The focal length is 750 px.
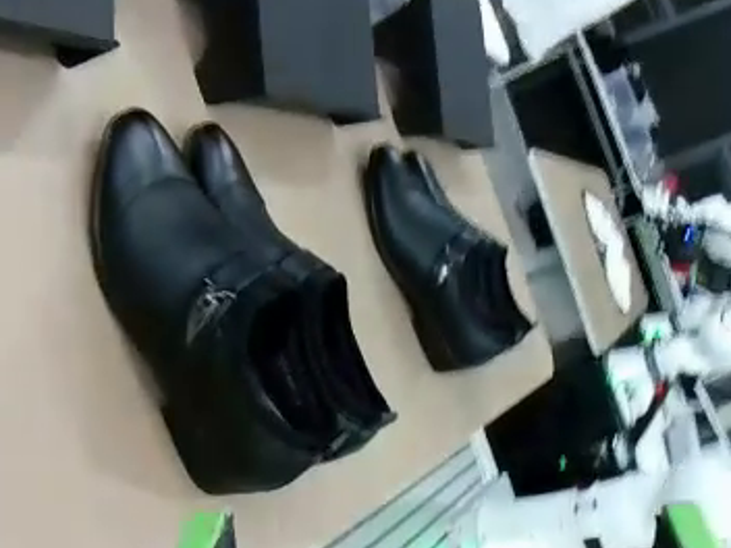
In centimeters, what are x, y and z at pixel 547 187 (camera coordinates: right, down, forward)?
(52.6, -25.5, 214.7)

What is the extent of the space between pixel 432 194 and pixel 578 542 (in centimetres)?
53.1

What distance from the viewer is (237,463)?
1.494 feet

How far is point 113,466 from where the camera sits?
0.432m

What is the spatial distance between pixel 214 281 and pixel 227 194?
0.116 meters

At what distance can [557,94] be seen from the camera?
4.258 meters

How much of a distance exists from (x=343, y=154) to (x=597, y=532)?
615 millimetres

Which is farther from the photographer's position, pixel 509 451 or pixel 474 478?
pixel 509 451

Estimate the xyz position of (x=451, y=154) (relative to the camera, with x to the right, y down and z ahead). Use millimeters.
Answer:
(128, -181, 1125)

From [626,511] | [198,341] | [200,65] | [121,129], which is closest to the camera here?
[198,341]

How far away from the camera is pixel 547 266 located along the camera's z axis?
2191 mm

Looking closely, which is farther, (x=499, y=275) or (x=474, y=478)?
(x=474, y=478)

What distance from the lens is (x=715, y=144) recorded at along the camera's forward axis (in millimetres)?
4144

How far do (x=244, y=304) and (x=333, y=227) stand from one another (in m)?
0.318

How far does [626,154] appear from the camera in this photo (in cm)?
393.4

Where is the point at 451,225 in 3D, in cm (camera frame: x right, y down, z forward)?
(9.6, -5.5, 84.0)

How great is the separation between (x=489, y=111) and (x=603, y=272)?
1412 millimetres

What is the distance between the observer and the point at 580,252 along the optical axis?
2.223 metres

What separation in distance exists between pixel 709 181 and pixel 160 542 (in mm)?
4430

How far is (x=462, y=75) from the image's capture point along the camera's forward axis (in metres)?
1.032

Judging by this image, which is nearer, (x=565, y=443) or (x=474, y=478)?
(x=474, y=478)

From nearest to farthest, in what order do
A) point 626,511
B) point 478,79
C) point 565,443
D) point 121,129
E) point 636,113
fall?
point 121,129 < point 626,511 < point 478,79 < point 565,443 < point 636,113

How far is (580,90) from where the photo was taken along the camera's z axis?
4181mm
